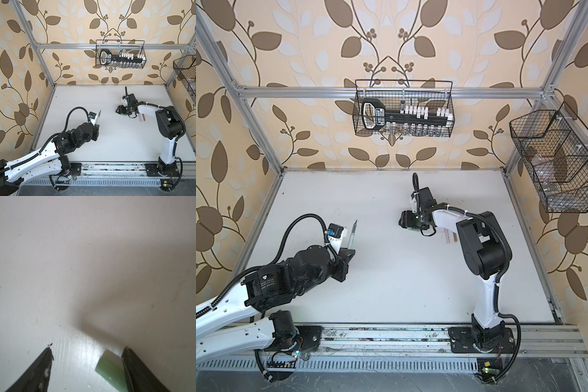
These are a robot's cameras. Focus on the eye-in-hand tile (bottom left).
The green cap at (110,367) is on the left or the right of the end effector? I'd say right.
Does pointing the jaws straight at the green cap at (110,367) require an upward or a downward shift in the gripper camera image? Should be down.
